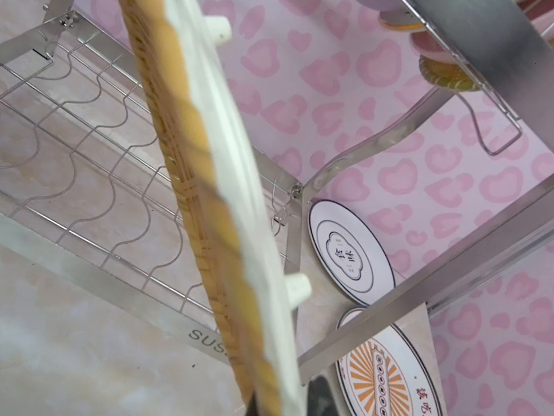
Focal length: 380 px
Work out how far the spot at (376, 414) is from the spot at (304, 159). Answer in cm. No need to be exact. 39 cm.
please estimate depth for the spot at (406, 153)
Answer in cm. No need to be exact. 67 cm.
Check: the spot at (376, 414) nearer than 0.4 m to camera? Nope.
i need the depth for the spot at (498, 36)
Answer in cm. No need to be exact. 18 cm.
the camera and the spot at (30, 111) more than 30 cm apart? Yep.
